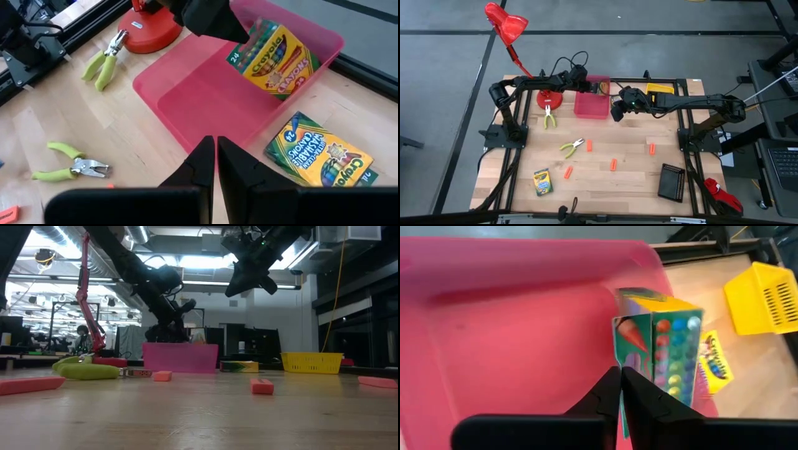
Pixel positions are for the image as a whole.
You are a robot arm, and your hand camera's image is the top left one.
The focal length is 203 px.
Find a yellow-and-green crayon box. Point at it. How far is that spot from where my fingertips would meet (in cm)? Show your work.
Where the fingertips would meet: at (217, 146), depth ≈ 10.9 cm
Yellow-and-green crayon box: at (277, 53), depth ≈ 25.8 cm
Forward = object depth - fingertip depth = 25.8 - 10.9 = 14.9 cm
Right of the fingertips ≈ 9.1 cm
Down from the fingertips ≈ -9.4 cm
Straight-line distance = sqrt(forward^2 + right^2 + down^2) = sqrt(14.9^2 + 9.1^2 + (-9.4)^2) = 19.8 cm
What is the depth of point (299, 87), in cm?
28.2
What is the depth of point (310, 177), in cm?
23.9
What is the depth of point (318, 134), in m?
0.258
